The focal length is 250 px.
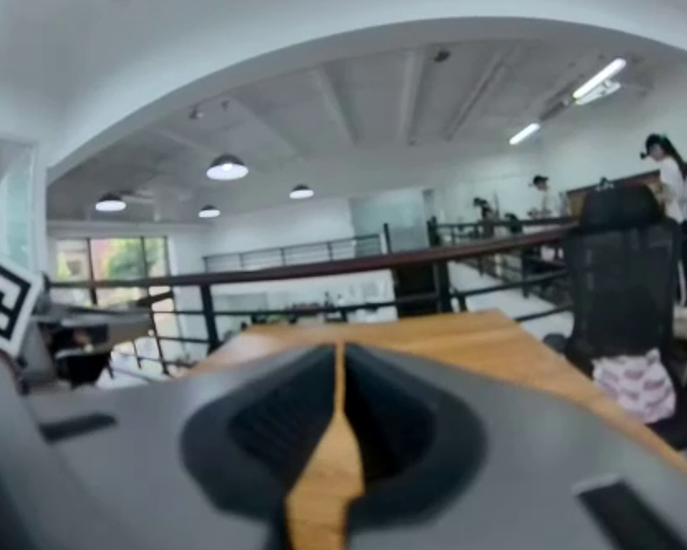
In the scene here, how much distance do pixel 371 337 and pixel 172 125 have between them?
490.2 cm

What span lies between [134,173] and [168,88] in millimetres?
5061

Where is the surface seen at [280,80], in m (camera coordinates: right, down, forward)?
(-0.955, -2.875, 2.956)

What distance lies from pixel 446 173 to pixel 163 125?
6.26 meters

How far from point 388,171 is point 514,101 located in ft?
10.73

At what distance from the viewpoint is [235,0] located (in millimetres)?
907

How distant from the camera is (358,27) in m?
0.85

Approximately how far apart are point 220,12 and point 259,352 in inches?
76.55

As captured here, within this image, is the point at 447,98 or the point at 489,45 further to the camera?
the point at 447,98

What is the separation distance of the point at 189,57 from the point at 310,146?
185.72 inches

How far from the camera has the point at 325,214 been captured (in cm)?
629.1

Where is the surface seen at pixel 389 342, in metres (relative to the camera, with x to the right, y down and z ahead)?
(0.147, 0.216, 0.800)

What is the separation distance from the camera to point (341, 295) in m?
6.51

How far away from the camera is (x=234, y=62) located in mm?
969

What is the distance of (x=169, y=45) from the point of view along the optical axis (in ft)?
3.35

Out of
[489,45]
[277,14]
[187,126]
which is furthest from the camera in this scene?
[187,126]

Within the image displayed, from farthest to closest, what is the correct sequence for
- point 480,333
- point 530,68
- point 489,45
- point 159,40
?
1. point 530,68
2. point 489,45
3. point 159,40
4. point 480,333

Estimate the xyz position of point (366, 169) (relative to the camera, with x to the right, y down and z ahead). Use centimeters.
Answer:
(60.1, -263.5, 589.5)

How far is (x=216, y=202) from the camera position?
641.0 cm

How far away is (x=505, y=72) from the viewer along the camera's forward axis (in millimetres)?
2738

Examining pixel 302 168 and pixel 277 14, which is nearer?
pixel 277 14

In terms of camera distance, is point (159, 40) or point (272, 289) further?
point (272, 289)

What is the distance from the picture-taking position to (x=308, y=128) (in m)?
4.61
